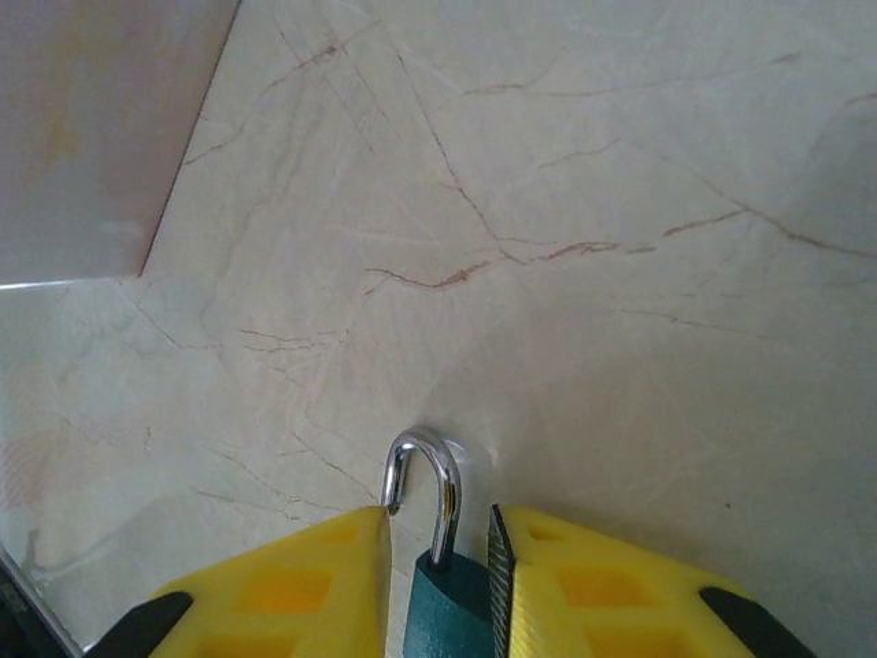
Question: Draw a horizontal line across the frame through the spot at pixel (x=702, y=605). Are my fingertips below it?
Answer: No.

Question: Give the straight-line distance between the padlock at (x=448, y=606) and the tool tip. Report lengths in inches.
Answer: 0.6 in.

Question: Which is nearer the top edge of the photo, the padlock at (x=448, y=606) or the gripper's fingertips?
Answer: The gripper's fingertips.

